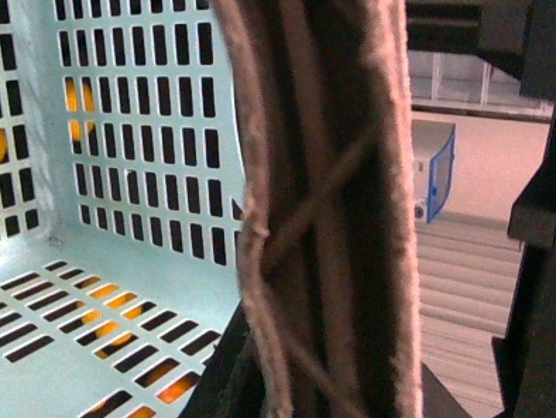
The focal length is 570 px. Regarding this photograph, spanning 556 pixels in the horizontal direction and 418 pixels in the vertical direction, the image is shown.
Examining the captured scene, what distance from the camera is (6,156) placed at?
33.0 cm

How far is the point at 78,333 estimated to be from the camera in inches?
11.67

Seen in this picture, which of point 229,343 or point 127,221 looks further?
point 127,221

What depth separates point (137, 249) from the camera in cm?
33.4

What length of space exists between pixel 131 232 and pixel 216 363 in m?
0.263

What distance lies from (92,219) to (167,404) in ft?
0.456

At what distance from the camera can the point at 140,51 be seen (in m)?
0.295

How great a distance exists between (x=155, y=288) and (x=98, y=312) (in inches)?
1.41

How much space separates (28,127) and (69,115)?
27 millimetres

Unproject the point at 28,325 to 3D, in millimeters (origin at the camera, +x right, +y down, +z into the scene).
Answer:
(-145, 68, 324)

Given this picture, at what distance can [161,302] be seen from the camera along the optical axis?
33.1cm

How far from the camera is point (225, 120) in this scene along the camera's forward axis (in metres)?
0.281

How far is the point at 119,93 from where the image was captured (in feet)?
1.018

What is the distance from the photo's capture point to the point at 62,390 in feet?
0.852

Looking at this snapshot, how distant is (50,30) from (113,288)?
0.159 m

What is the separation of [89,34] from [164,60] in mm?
54

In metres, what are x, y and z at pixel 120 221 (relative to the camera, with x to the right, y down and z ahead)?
(-0.095, 0.007, 0.335)

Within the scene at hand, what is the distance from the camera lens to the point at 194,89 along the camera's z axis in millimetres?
287

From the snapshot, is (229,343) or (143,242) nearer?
(229,343)

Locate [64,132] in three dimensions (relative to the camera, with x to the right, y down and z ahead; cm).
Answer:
(-13.2, -4.7, 33.8)
